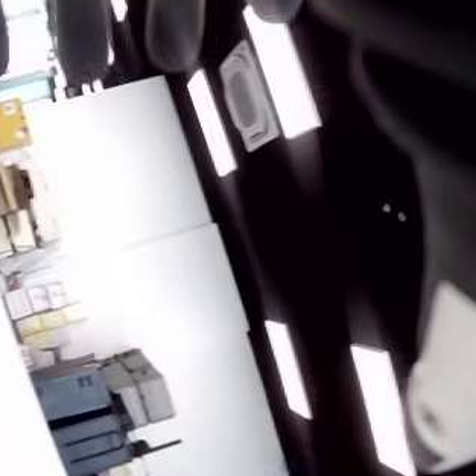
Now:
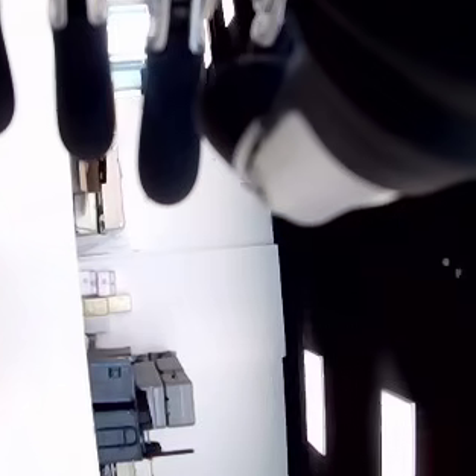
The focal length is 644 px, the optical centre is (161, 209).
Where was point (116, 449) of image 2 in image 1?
[104, 456]
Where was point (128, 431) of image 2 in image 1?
[112, 435]
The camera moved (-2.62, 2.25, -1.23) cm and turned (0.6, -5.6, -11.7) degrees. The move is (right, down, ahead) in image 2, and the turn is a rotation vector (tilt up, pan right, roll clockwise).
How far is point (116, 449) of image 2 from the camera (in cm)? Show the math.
Match in image 1: (104, 456)
Lens distortion: too large to triangulate
Depth by eye ≈ 433.0 cm
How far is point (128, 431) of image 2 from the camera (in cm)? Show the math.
Match in image 1: (112, 435)
Lens distortion: too large to triangulate
Depth by eye ≈ 432.5 cm
